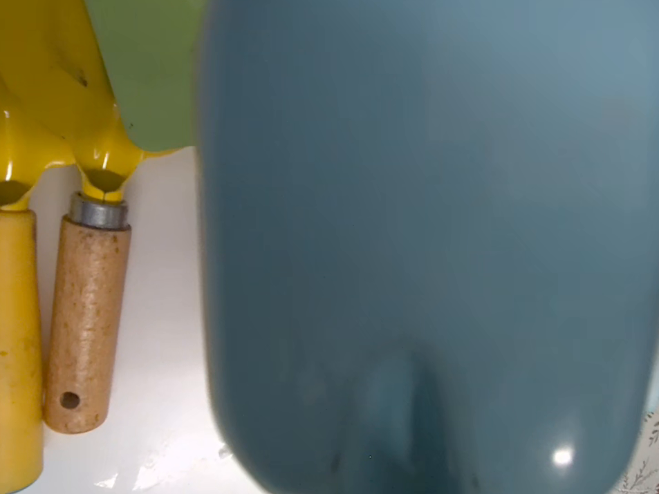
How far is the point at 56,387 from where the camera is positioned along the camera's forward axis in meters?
0.184

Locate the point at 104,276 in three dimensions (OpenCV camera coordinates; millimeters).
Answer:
(-77, 11, 179)

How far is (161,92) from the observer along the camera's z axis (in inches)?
7.12

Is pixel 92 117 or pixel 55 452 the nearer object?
pixel 92 117

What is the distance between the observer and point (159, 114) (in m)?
0.181

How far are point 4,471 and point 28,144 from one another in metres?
0.108

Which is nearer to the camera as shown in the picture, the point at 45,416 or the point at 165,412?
the point at 45,416

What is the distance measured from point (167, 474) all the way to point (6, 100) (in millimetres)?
152

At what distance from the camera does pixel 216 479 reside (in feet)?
0.744

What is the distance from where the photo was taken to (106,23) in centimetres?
17.4

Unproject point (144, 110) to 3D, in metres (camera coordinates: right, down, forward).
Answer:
(-0.062, -0.043, 0.178)

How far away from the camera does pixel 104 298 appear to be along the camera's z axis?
0.182 meters

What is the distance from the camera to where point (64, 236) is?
176 millimetres

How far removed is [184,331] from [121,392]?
0.034m

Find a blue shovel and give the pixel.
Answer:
(443, 198)

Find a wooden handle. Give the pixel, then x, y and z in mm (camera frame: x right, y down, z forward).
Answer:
(88,306), at (-83, 21, 180)

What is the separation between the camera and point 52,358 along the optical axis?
183 mm

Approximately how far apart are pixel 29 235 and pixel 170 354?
0.228 ft
